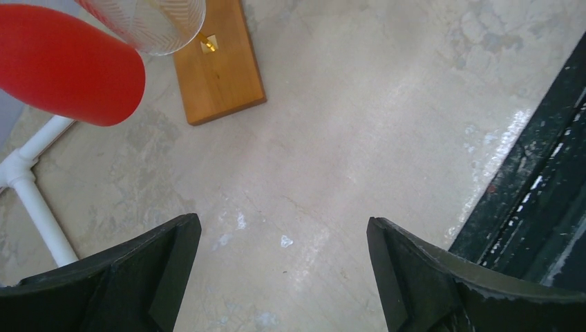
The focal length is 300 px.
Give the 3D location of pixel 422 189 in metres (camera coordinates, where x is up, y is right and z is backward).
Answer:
(-0.027, 0.160, -0.378)

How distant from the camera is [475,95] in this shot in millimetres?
374

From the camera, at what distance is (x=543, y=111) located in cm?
35.7

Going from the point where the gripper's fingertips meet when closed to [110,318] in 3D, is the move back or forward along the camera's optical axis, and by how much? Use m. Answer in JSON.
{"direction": "back", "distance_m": 0.071}

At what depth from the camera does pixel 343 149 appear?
40.2 centimetres

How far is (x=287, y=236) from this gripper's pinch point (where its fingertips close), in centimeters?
26.9

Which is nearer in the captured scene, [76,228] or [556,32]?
[556,32]

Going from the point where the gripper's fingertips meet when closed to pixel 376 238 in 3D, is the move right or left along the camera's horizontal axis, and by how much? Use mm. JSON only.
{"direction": "right", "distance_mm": 43}

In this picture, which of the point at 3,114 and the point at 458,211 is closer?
the point at 458,211

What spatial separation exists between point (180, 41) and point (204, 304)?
35.8 centimetres

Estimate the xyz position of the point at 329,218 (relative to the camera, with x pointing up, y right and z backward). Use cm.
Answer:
(-6.7, 4.2, -39.9)

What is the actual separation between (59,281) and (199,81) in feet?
1.324

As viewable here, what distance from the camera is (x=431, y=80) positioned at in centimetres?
38.6

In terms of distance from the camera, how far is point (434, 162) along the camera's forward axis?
378mm

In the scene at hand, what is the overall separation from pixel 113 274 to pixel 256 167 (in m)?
0.348

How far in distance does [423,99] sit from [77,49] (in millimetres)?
369

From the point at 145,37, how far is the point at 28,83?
3.58 inches

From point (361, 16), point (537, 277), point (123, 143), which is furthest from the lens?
point (123, 143)

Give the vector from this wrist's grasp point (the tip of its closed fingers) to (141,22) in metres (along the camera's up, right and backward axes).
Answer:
(0.115, -0.090, -0.035)

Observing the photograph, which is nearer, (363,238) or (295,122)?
(363,238)

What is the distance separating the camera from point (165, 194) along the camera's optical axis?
44.9cm

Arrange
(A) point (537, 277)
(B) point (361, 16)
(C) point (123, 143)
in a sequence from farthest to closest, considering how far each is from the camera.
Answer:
(C) point (123, 143) → (B) point (361, 16) → (A) point (537, 277)

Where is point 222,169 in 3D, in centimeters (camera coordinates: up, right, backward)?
(-0.1, -10.9, -43.4)

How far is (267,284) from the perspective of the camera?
407mm

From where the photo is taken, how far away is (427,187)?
1.238 ft

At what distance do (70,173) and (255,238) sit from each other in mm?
336

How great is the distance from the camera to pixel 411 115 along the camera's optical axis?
388 mm
